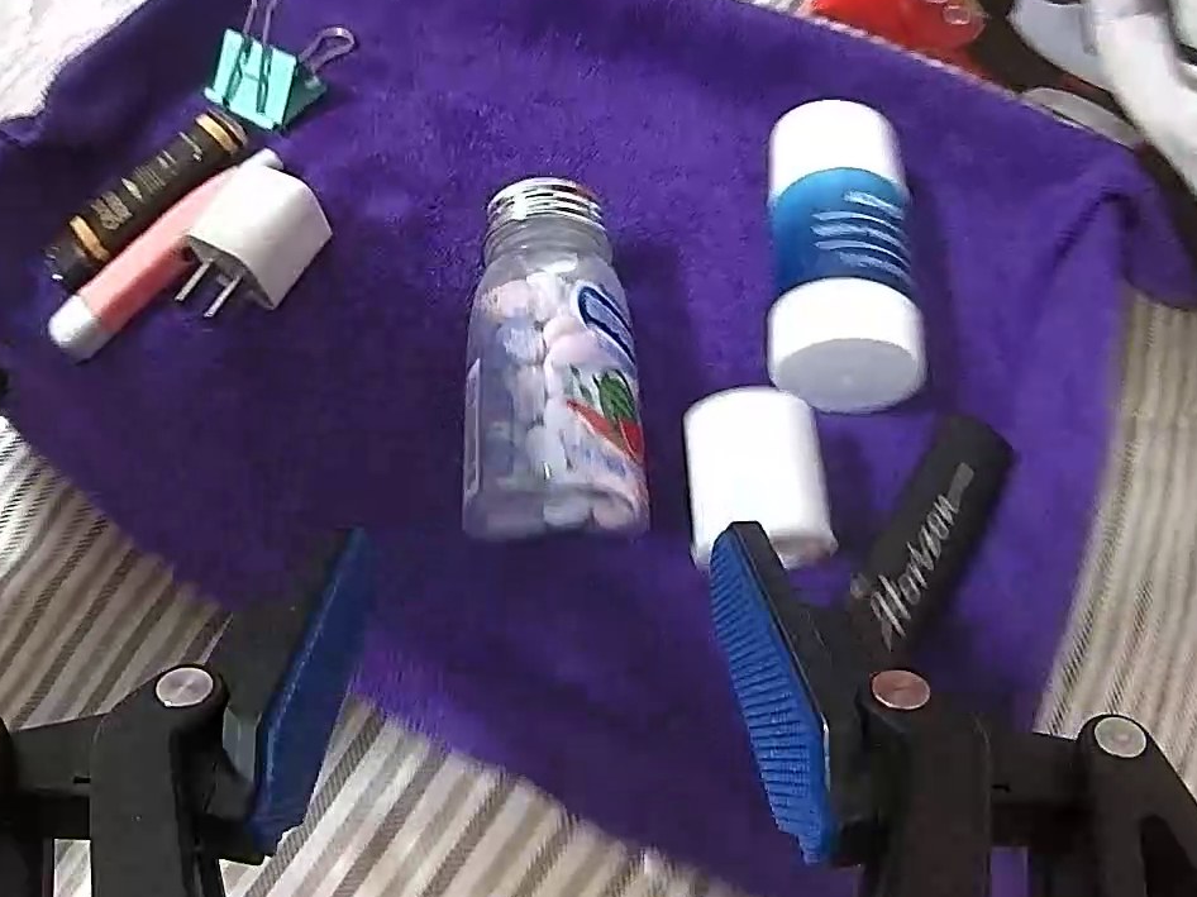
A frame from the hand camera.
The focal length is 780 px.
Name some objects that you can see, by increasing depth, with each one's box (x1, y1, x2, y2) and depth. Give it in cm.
1. black tube: [847, 415, 1015, 664], 14.9 cm
2. white cylindrical container: [683, 387, 836, 569], 15.0 cm
3. white cylindrical container: [768, 100, 926, 412], 15.5 cm
4. clear candy bottle: [463, 178, 649, 540], 15.6 cm
5. white power adapter: [178, 167, 332, 318], 19.4 cm
6. pink tube: [48, 149, 282, 361], 20.9 cm
7. black tube: [46, 108, 251, 291], 23.6 cm

